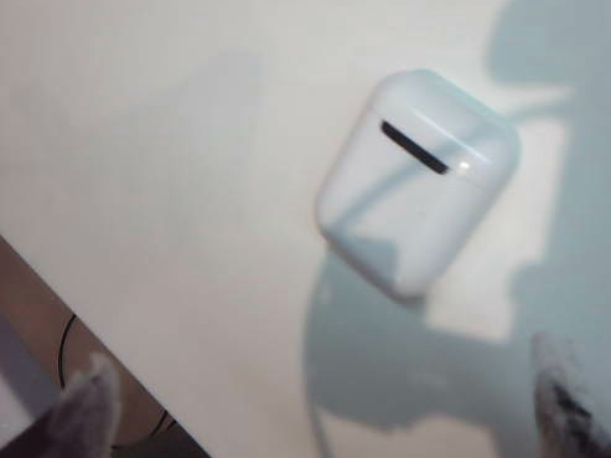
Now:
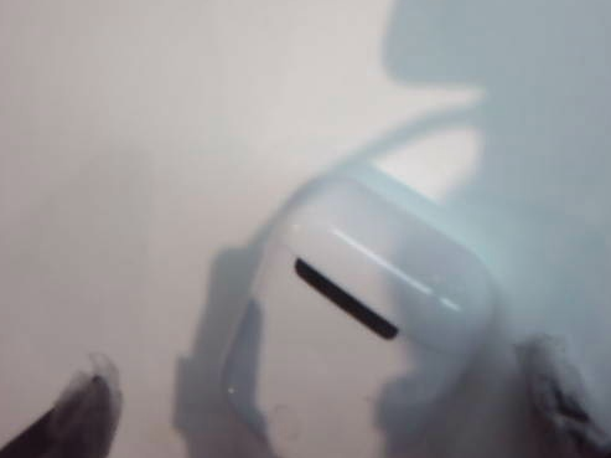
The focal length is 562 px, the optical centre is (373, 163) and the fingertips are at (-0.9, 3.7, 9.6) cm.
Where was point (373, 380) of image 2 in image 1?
[427, 201]
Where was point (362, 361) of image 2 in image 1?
[421, 188]
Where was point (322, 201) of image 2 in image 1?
[404, 84]
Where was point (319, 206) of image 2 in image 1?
[402, 87]
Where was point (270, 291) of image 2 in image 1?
[360, 140]
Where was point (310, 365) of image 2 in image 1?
[383, 191]
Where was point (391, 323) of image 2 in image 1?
[445, 164]
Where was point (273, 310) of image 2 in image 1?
[361, 153]
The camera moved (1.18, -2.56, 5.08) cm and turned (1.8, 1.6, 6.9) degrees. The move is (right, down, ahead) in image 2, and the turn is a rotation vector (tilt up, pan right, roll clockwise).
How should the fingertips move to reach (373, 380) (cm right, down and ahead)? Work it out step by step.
Match in image 1: (427, 201)
Lens distortion: small
Without the rotation = (427, 201) rotated by (-1.8, -1.6, -6.9) degrees = (417, 213)
Parallax in y = 213 − 380 = -167 px
Pixels from centre = 213 − 163 = 50 px
Depth = (focal length × move down − pixels from centre × move ahead) ÷ parallax = (562 × (-2.56) − 50 × 5.08) ÷ (-167) = (-1438.72 − 254) ÷ (-167) = -1692.72 ÷ (-167) = 10.1 cm
Right of the camera = (x − centre x) × depth ÷ focal length = (373 − 373) × 10.1 ÷ 562 = 0.0 cm
Down from the camera = (y − centre y) × depth ÷ focal length = (380 − 163) × 10.1 ÷ 562 = 3.9 cm
Offset = (right, down, depth) − fingertips = (0.0, 3.9, 10.1) − (-0.9, 3.7, 9.6) = (0.9, 0.2, 0.5) cm
If I closed now, would that point be between the fingertips? yes
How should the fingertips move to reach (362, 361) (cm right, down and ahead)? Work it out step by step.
Match in image 1: (421, 188)
Lens distortion: small
Without the rotation = (421, 188) rotated by (-1.8, -1.6, -6.9) degrees = (409, 201)
Parallax in y = 201 − 361 = -160 px
Pixels from centre = 201 − 163 = 38 px
Depth = (focal length × move down − pixels from centre × move ahead) ÷ parallax = (562 × (-2.56) − 38 × 5.08) ÷ (-160) = (-1438.72 − 193.04) ÷ (-160) = -1631.76 ÷ (-160) = 10.2 cm
Right of the camera = (x − centre x) × depth ÷ focal length = (362 − 373) × 10.2 ÷ 562 = -0.2 cm
Down from the camera = (y − centre y) × depth ÷ focal length = (361 − 163) × 10.2 ÷ 562 = 3.6 cm
Offset = (right, down, depth) − fingertips = (-0.2, 3.6, 10.2) − (-0.9, 3.7, 9.6) = (0.7, -0.1, 0.6) cm
If I closed now, would that point be between the fingertips? maybe
